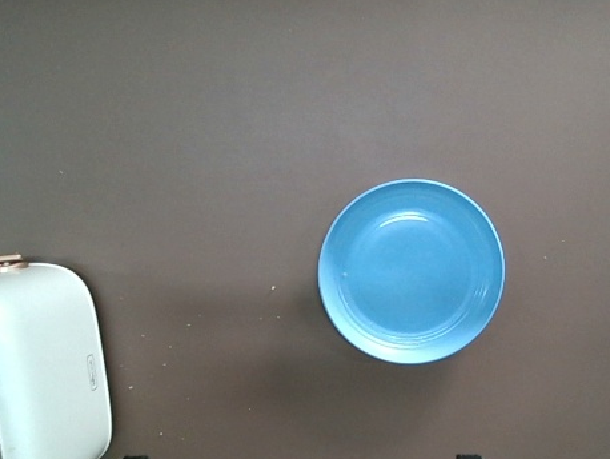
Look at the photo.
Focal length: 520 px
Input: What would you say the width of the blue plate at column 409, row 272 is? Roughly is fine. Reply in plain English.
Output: Roughly 199 millimeters.
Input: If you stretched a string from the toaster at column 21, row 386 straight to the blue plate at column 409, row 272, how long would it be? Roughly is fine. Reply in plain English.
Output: My estimate is 381 millimeters.
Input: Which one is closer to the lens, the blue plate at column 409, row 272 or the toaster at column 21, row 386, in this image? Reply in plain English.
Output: The toaster is closer to the camera.
